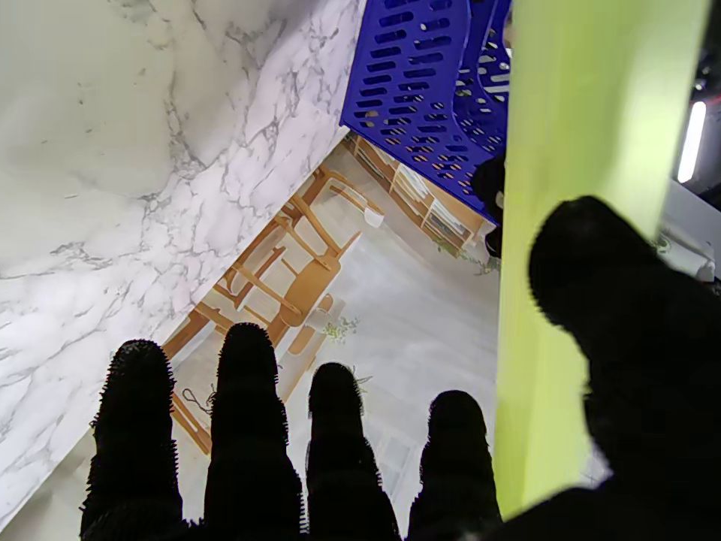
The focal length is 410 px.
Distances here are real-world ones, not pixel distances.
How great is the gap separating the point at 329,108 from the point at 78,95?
16.09 inches

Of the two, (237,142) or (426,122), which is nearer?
(237,142)

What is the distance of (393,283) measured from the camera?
86.4 centimetres

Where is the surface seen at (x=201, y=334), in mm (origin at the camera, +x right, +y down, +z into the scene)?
(-256, 104, 648)

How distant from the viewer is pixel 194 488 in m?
0.539

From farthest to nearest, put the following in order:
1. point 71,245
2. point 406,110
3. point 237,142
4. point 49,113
point 406,110
point 237,142
point 71,245
point 49,113

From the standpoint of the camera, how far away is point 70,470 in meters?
0.468

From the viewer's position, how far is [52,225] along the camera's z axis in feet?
0.710

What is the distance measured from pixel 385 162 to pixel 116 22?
2.535 feet

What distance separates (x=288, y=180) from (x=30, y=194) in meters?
0.416

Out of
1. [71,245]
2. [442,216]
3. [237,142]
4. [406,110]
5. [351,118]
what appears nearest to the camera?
[71,245]

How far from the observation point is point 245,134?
0.370 metres

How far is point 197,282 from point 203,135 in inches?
9.38

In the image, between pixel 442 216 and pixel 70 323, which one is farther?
pixel 442 216

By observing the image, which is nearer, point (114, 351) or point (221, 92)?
point (221, 92)

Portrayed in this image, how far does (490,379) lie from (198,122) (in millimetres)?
691

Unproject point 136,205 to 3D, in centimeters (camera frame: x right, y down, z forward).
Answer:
(-15.5, -4.5, 27.7)

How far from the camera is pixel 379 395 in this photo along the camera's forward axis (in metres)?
0.702

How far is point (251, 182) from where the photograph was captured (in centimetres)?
45.4

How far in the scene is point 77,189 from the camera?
0.713 feet

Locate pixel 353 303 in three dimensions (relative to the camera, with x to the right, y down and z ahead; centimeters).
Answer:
(-1.5, 6.6, 80.0)

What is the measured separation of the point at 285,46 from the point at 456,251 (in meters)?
0.713

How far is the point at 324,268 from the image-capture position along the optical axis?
2.614 ft
